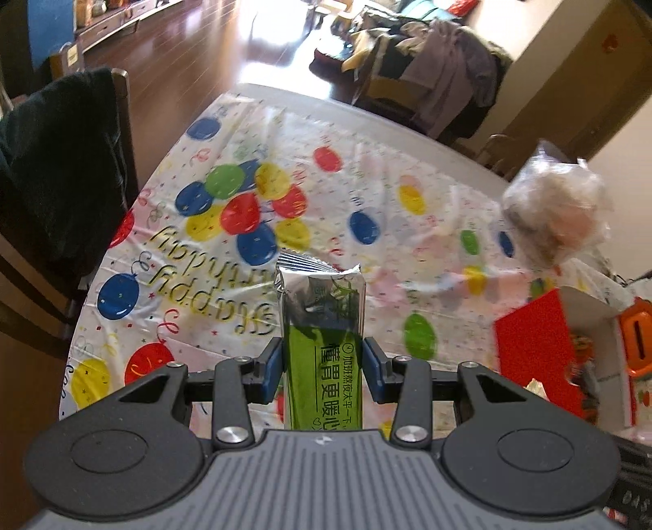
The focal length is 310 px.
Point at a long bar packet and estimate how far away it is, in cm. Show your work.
Location: (320, 301)
Edges: (283, 340), (361, 340)
Span in pixels = 361 − 283 = 78 px
Actual span ≈ 3.6 cm
Depth = focal length × actual span / span in pixels = 310 × 3.6 / 78 = 14.3 cm
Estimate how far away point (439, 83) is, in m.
1.448
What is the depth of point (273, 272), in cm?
28.8
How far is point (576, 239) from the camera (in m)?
0.396
